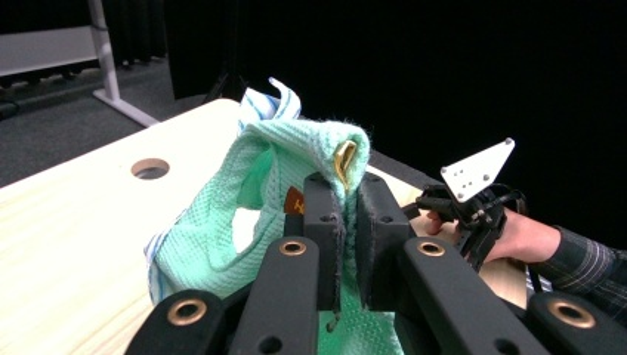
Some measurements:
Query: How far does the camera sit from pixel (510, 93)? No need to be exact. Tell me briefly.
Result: Roughly 85 centimetres from the viewpoint.
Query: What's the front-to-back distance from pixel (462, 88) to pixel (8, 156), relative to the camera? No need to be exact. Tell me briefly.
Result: Just about 37 centimetres.
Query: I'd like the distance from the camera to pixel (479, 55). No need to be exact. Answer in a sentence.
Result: I'd estimate 87 centimetres.
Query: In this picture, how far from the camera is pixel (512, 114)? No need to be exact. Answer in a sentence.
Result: That's 87 centimetres.
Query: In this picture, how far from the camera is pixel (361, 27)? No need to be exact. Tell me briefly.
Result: 107 centimetres from the camera.
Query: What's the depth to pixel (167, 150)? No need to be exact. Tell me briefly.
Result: Close to 49 centimetres.
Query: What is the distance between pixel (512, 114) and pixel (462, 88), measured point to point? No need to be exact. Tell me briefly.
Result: Around 15 centimetres.
